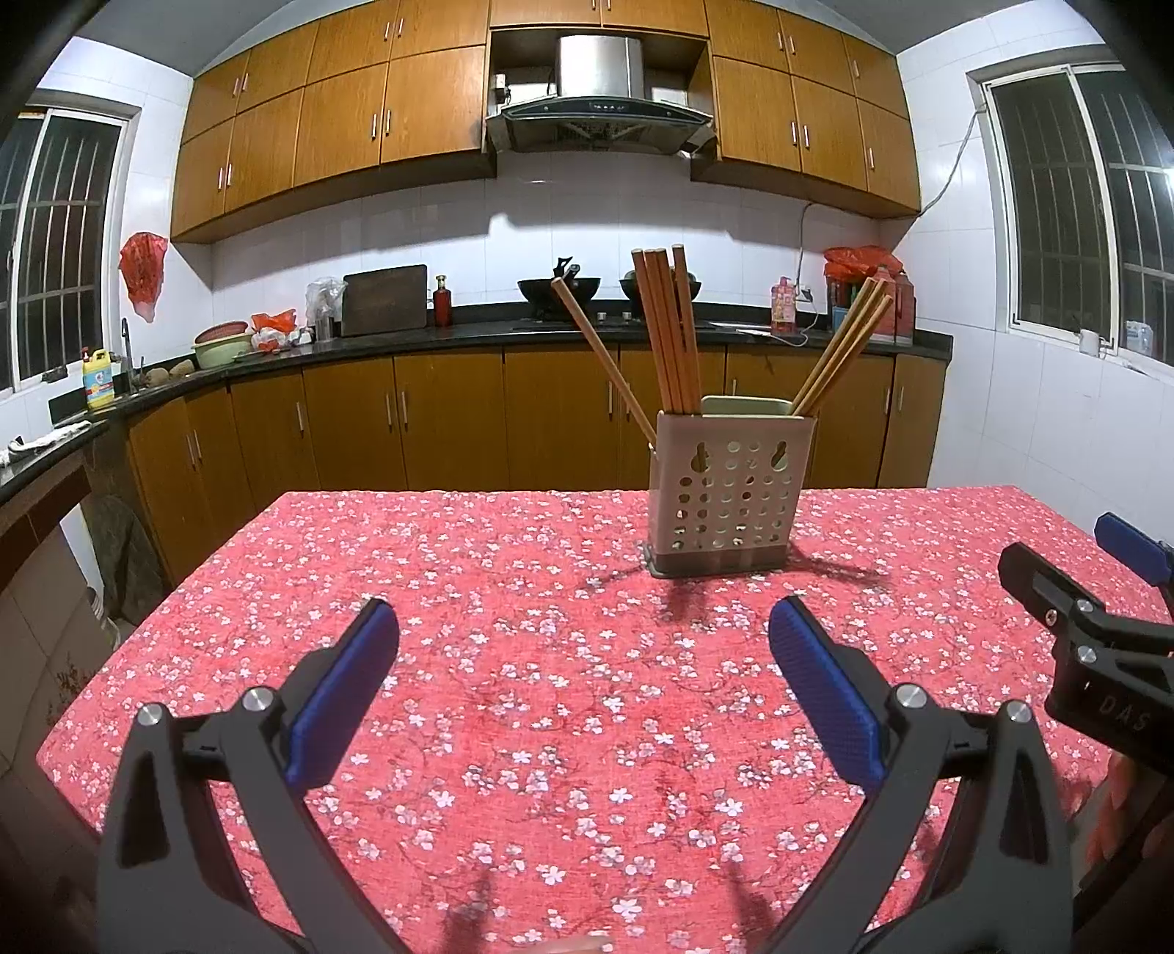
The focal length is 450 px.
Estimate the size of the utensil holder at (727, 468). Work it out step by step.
Actual span ~ 15.9 cm
Edges: (723, 575), (735, 396)
Apparent span = sqrt((735 - 723)**2 + (575 - 396)**2) = 179 px
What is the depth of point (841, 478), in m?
1.690
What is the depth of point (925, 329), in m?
1.643
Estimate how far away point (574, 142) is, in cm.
153.8
